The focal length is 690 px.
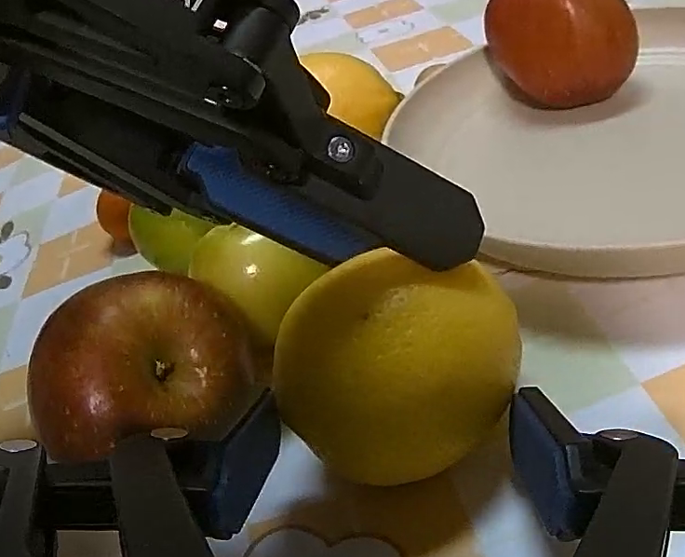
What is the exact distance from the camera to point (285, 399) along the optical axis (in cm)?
13.7

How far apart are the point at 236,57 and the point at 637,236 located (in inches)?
6.25

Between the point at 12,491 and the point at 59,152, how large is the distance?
11.8 centimetres

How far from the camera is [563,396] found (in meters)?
0.176

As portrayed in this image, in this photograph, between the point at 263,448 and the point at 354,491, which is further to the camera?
the point at 354,491

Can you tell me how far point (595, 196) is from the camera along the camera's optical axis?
232 mm

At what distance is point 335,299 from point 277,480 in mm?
76

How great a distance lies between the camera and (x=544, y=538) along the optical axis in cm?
14.5

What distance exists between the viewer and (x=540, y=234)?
0.742 feet

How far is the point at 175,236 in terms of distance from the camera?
0.254 metres

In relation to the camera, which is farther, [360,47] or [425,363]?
[360,47]

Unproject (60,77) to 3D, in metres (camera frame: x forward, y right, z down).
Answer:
(0.120, -0.054, -0.037)

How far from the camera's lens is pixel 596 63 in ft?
0.855

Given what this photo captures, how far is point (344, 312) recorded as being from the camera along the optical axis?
130 millimetres

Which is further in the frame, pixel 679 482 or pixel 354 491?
pixel 354 491

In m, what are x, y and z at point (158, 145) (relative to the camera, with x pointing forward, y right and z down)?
(0.176, -0.049, -0.034)

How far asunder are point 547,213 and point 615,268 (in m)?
0.053

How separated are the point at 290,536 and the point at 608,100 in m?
0.220

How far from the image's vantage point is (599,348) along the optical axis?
18.3cm

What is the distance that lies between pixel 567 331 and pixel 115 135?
0.135m

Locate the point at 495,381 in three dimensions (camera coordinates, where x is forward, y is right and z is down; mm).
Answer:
(133, 30, 20)

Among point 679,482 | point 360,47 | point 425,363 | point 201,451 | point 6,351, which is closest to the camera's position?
point 679,482

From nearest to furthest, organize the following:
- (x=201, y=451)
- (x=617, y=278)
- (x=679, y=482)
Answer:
(x=679, y=482)
(x=201, y=451)
(x=617, y=278)
